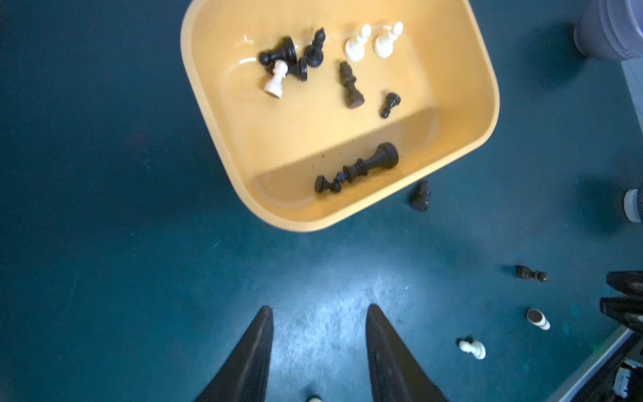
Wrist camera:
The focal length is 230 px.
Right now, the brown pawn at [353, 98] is 19 cm from the gripper tips.
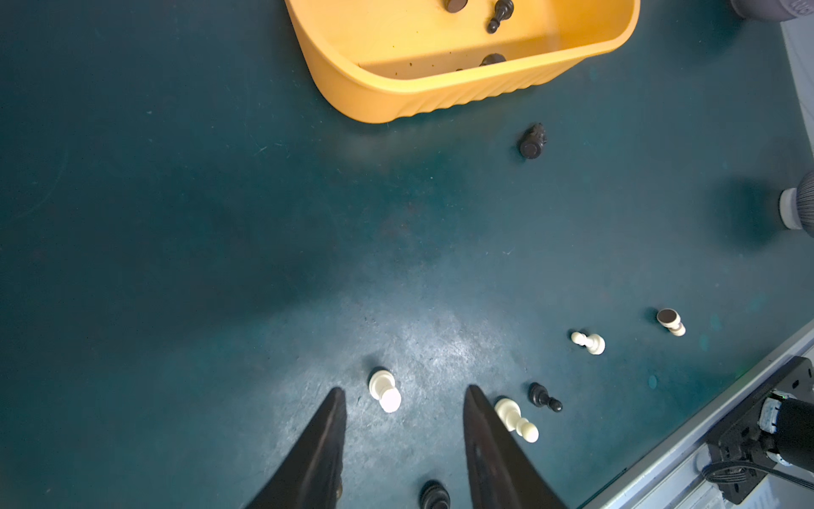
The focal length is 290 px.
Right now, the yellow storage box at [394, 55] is 21 cm from the gripper tips.
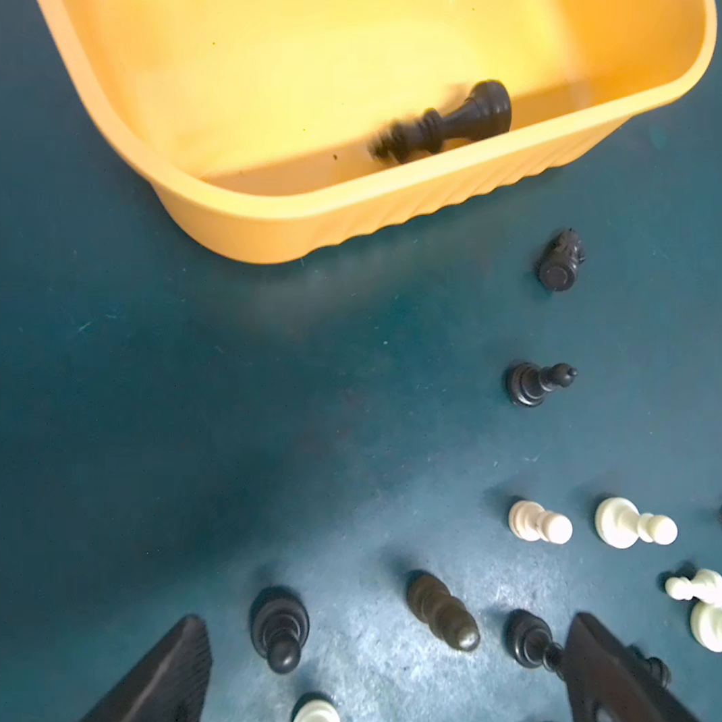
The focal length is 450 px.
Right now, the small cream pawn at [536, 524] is 11 cm from the gripper tips.
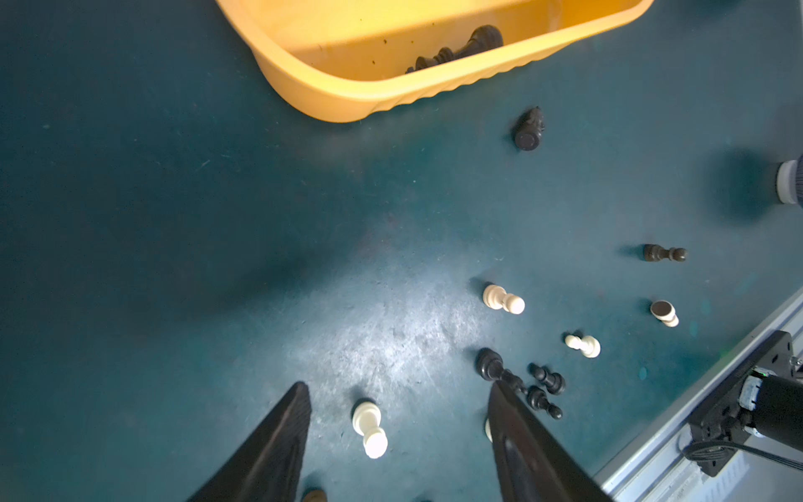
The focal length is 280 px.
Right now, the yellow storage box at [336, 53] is 17 cm from the gripper tips.
